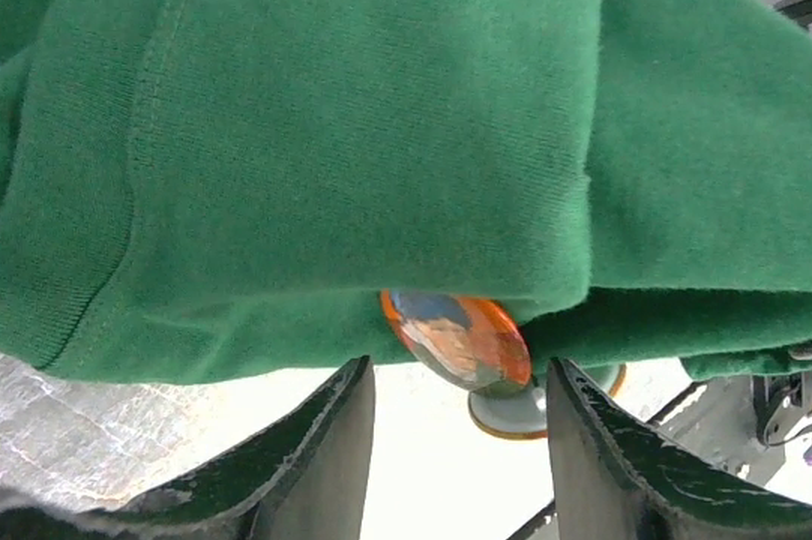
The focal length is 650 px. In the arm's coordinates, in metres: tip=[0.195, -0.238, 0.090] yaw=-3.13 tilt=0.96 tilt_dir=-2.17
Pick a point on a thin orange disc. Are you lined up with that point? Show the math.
Thin orange disc: at (460, 333)
Where the gripper would land if lowered vertically: (459, 371)
Error right in the picture ≈ -0.006 m
Error up in the picture ≈ 0.011 m
Picture right, in the arm's axes = (cos(yaw), sin(yaw)) = (cos(-3.13), sin(-3.13)) = (-1.000, -0.012)
Picture up, in the arm's axes = (-sin(yaw), cos(yaw)) = (0.012, -1.000)
Move = error right · picture right + error up · picture up = -0.006 · (-1.000, -0.012) + 0.011 · (0.012, -1.000) = (0.006, -0.011) m
Target = tip + move = (0.195, -0.238) + (0.006, -0.011) = (0.201, -0.249) m
Length of the move = √(0.006² + (-0.011)²) = 0.013 m
Lined up (within 0.02 m)? 0.013 < 0.02, so yes
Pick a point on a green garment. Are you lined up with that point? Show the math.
Green garment: at (180, 134)
Where the gripper would land if lowered vertically: (459, 371)
Error right in the picture ≈ -0.054 m
Error up in the picture ≈ 0.051 m
Picture right, in the arm's axes = (cos(yaw), sin(yaw)) = (cos(-3.13), sin(-3.13)) = (-1.000, -0.012)
Picture up, in the arm's axes = (-sin(yaw), cos(yaw)) = (0.012, -1.000)
Move = error right · picture right + error up · picture up = -0.054 · (-1.000, -0.012) + 0.051 · (0.012, -1.000) = (0.055, -0.050) m
Target = tip + move = (0.195, -0.238) + (0.055, -0.050) = (0.250, -0.288) m
Length of the move = √(0.055² + (-0.050)²) = 0.074 m
Lined up (within 0.02 m)? 0.074 ≥ 0.02, so no
